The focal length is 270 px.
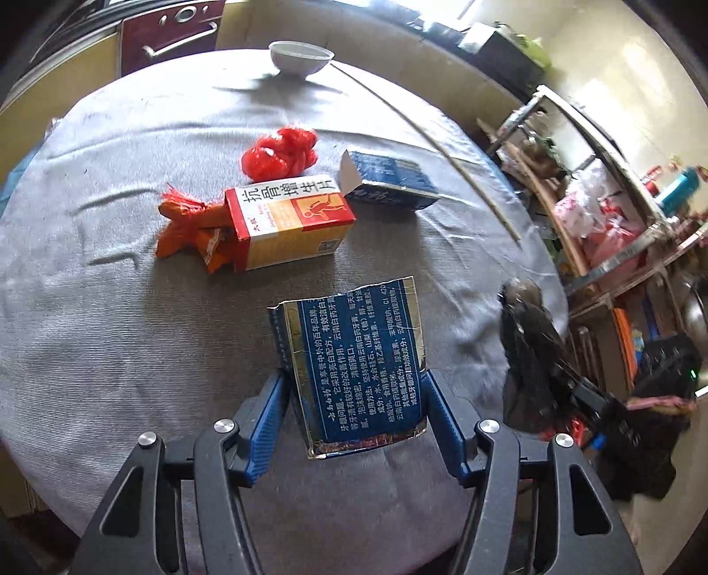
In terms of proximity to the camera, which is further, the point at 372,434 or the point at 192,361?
the point at 192,361

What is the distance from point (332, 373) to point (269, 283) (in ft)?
0.345

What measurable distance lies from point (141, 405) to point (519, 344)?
0.246m

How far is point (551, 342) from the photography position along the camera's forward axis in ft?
0.471

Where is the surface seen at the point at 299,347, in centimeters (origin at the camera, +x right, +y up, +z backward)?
(-2.2, -1.8, -10.9)

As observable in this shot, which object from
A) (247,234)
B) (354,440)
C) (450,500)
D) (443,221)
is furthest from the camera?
(443,221)

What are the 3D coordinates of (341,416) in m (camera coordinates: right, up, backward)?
(-0.005, -0.046, -0.106)

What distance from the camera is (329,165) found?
26.7cm

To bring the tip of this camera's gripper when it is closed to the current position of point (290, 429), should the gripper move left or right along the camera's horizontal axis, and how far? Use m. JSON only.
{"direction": "left", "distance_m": 0.039}

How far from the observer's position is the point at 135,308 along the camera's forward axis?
14.2 centimetres

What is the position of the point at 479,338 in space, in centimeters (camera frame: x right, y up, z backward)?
(12.2, -3.3, -24.4)

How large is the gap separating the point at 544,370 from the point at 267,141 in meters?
0.271

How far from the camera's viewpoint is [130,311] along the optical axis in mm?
140

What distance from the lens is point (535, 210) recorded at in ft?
2.949

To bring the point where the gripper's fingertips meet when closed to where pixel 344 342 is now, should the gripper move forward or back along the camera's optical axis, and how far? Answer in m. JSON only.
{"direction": "back", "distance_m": 0.020}

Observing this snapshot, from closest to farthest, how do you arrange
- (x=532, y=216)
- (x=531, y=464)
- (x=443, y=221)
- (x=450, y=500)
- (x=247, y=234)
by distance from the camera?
(x=531, y=464) → (x=247, y=234) → (x=450, y=500) → (x=443, y=221) → (x=532, y=216)

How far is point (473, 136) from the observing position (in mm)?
1229

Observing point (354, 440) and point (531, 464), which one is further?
point (354, 440)

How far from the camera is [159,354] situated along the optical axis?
0.458 feet

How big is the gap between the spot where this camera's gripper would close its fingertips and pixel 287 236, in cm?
9.3

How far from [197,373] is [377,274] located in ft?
0.522

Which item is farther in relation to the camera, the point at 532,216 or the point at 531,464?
the point at 532,216

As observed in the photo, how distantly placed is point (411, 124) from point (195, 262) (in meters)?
0.432

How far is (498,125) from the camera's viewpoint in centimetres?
119.0

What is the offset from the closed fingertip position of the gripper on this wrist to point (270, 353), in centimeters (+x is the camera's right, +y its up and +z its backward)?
(-5.4, 0.3, -3.9)

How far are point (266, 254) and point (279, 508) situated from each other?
166 mm

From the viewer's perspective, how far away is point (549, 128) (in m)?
0.866
